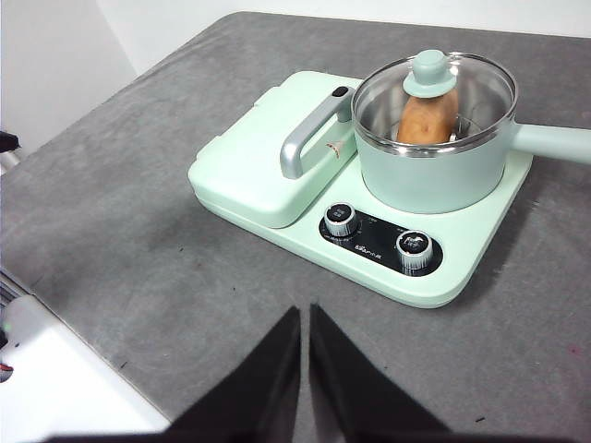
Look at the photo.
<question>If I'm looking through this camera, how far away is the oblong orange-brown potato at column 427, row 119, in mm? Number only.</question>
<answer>407</answer>
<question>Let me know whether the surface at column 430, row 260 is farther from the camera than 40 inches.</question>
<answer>Nope</answer>
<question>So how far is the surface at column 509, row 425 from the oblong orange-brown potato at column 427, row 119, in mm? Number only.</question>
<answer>279</answer>
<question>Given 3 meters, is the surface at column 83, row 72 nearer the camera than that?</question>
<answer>Yep</answer>
